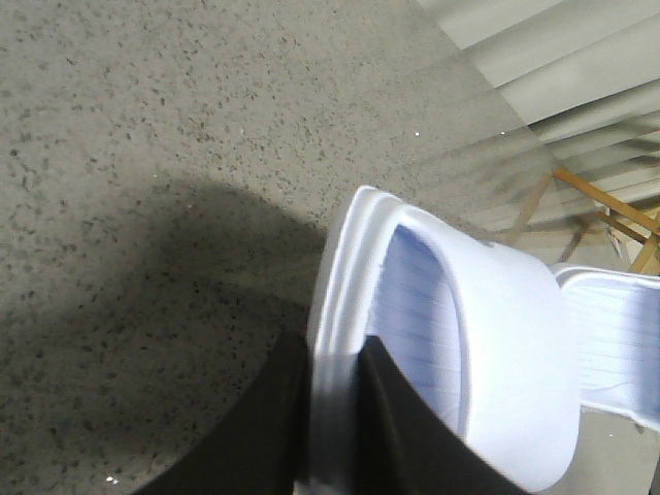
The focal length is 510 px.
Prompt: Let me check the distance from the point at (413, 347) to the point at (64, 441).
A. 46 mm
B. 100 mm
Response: B. 100 mm

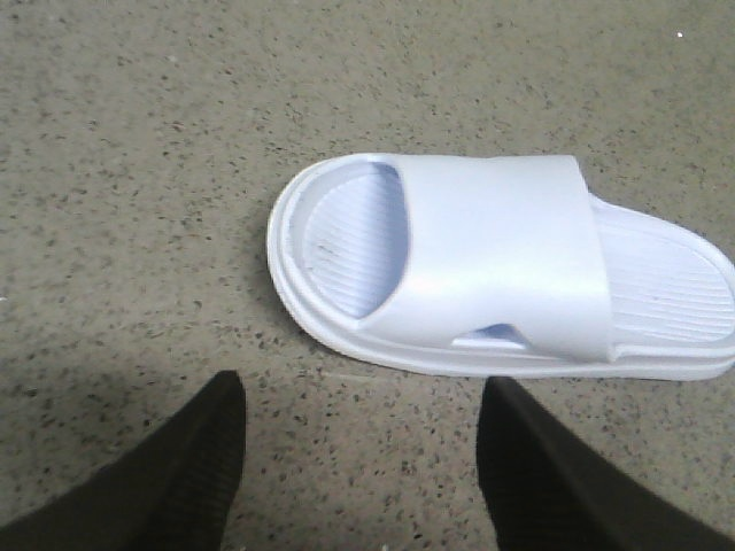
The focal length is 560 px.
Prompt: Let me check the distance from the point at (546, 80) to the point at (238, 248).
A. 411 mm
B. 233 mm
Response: B. 233 mm

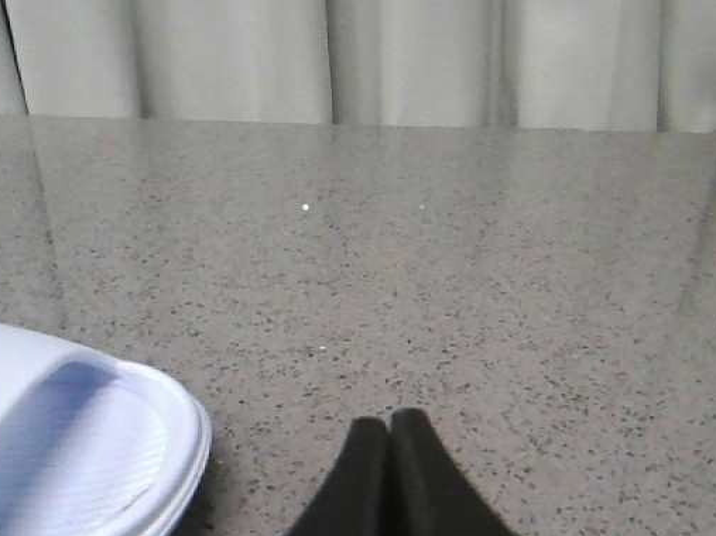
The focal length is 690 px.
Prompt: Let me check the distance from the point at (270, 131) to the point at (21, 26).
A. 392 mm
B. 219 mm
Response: B. 219 mm

